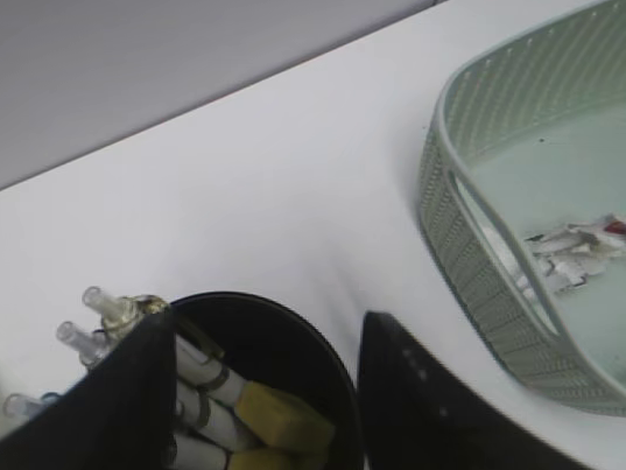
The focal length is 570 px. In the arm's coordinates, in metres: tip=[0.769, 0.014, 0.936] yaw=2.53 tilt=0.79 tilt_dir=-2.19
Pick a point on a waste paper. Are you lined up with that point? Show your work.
Waste paper: at (574, 257)
Going straight down, the gripper lands at: (259, 388)
Gap right in the image ≈ 0.154 m
Gap up in the image ≈ 0.070 m
Image right, in the arm's axes = (cos(yaw), sin(yaw)) = (cos(2.53), sin(2.53)) = (-0.819, 0.574)
Image up, in the arm's axes = (-sin(yaw), cos(yaw)) = (-0.574, -0.819)
Move = gap right × image right + gap up × image up = 0.154 × (-0.819, 0.574) + 0.070 × (-0.574, -0.819) = (-0.166, 0.031) m
Target = tip + move = (0.769, 0.014) + (-0.166, 0.031) = (0.603, 0.045) m
Length of the move = √((-0.166)² + 0.031²) = 0.169 m
Lined up (within 0.02 m)? 0.169 ≥ 0.02, so no
